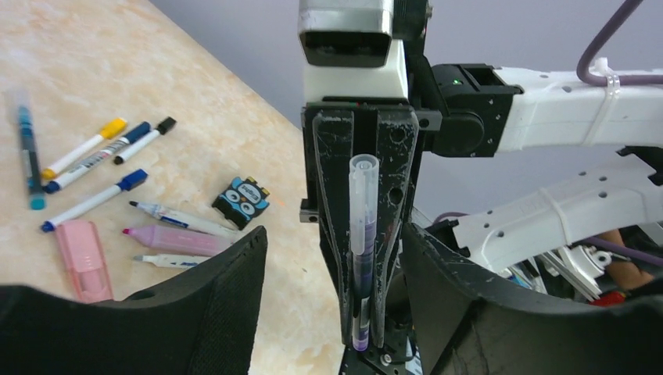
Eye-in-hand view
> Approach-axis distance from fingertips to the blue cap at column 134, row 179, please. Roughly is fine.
Approximately 15 centimetres
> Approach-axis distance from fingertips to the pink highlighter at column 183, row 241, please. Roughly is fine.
Approximately 9 centimetres
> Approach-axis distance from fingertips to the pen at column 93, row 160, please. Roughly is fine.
Approximately 15 centimetres
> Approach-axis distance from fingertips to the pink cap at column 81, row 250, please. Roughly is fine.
Approximately 5 centimetres
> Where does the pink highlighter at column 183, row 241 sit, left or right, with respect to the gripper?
Left
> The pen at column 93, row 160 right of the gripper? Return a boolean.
False
